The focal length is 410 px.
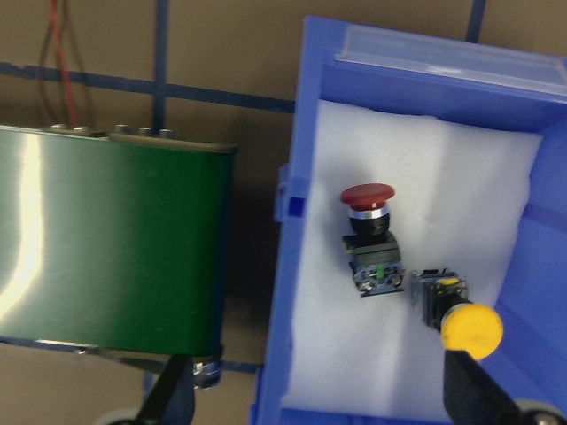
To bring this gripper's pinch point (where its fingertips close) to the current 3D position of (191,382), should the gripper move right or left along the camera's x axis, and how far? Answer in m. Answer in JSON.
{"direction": "left", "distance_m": 0.045}

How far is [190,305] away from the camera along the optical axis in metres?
0.29

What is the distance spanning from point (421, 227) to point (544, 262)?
8.7 cm

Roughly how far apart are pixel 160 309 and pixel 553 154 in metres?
0.30

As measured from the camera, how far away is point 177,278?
28.8 centimetres

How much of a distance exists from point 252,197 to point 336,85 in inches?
4.59

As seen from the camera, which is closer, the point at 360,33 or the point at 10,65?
the point at 360,33

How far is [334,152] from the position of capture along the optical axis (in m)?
0.31

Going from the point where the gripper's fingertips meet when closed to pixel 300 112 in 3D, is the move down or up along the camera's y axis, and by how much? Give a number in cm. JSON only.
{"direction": "up", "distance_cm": 11.3}

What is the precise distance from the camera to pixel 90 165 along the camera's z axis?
0.27 meters

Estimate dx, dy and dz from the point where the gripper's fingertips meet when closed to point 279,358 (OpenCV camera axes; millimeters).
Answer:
(-15, 23, 67)

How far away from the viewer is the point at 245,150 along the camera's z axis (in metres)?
0.34

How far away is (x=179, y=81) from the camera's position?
0.32m

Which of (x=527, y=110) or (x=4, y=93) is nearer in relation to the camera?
(x=527, y=110)

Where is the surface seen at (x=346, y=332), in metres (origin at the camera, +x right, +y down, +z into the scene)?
(0.051, 0.100, 0.343)

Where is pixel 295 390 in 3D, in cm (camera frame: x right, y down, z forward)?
(0.9, 15.2, 35.3)

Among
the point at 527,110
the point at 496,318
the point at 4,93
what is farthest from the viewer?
the point at 4,93

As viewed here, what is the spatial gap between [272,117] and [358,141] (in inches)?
2.85

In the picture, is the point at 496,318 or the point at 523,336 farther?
the point at 523,336

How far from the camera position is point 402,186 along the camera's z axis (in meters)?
0.32

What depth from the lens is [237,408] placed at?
0.40m

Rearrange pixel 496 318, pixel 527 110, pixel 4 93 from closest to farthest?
1. pixel 496 318
2. pixel 527 110
3. pixel 4 93

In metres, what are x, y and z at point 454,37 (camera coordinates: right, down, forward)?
(0.130, -0.135, 0.316)

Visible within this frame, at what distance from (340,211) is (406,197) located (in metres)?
0.05

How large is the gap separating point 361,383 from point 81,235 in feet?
0.83

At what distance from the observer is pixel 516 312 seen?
31.4cm

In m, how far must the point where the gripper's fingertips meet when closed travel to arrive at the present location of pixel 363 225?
0.15
